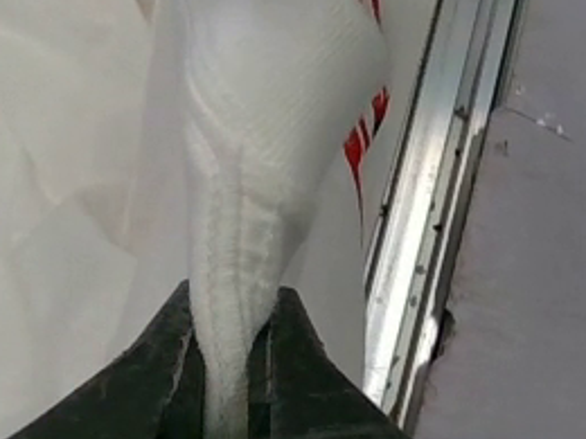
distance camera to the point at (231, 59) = 123 mm
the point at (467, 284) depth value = 446 mm
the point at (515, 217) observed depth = 455 mm
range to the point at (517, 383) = 437 mm
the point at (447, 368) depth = 437 mm
